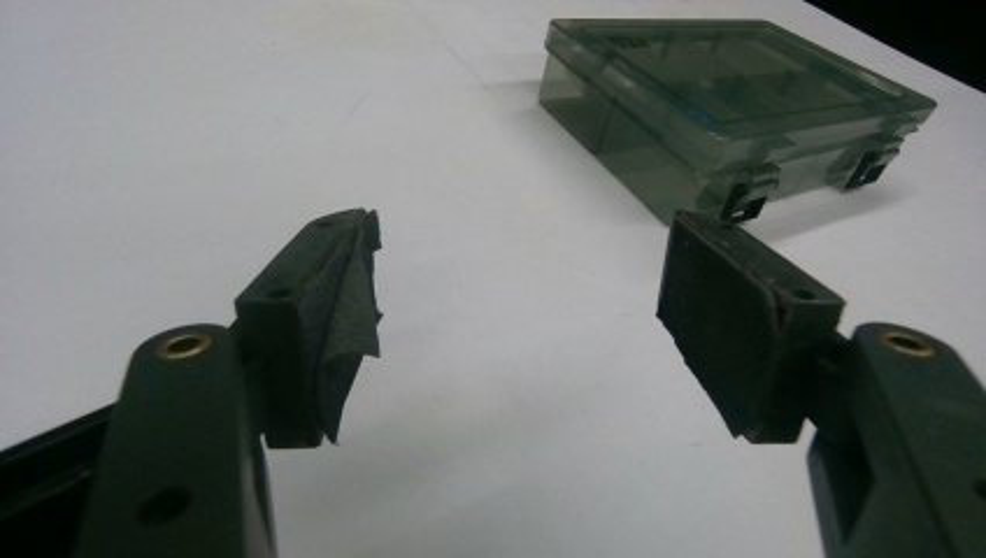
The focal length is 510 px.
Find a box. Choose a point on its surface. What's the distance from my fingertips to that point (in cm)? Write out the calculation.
Where the fingertips would meet: at (515, 257), depth ≈ 10.8 cm
Box: at (726, 117), depth ≈ 24.2 cm
Ahead = object depth - fingertip depth = 24.2 - 10.8 = 13.4 cm
Right of the fingertips ≈ 10.8 cm
Down from the fingertips ≈ -7.4 cm
Straight-line distance = sqrt(ahead^2 + right^2 + down^2) = sqrt(13.4^2 + 10.8^2 + (-7.4)^2) = 18.7 cm
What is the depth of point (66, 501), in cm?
6.1
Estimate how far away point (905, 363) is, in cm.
6.7
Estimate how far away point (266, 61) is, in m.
0.287
